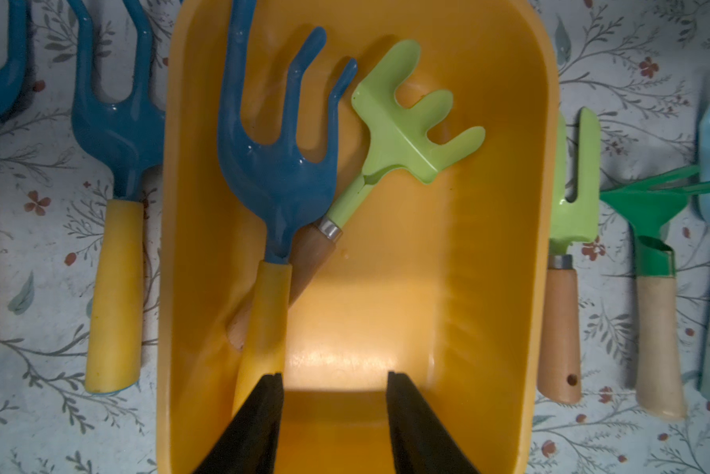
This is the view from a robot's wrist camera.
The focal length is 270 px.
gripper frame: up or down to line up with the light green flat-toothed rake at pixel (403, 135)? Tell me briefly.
Shift up.
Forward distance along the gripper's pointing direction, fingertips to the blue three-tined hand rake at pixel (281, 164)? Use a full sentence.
Depth-wise, along the approach, the blue three-tined hand rake at pixel (281, 164) lies in front of the fingers by 67 millimetres.
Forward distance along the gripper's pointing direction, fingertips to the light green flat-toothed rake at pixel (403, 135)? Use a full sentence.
Depth-wise, along the approach, the light green flat-toothed rake at pixel (403, 135) lies in front of the fingers by 107 millimetres.
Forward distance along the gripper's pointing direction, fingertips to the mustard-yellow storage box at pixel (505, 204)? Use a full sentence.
Depth-wise, along the approach, the mustard-yellow storage box at pixel (505, 204) lies in front of the fingers by 72 millimetres.
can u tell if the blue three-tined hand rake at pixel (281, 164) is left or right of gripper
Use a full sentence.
In the photo, the blue three-tined hand rake at pixel (281, 164) is found to the left of the gripper.
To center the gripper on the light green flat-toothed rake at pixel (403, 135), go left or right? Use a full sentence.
Compared with the jaws, the light green flat-toothed rake at pixel (403, 135) is off to the right.
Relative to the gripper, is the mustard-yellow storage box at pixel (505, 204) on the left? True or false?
false
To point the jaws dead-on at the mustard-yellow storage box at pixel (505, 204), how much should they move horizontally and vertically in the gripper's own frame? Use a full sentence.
It's 94 millimetres to the right and 38 millimetres up in the gripper's frame.
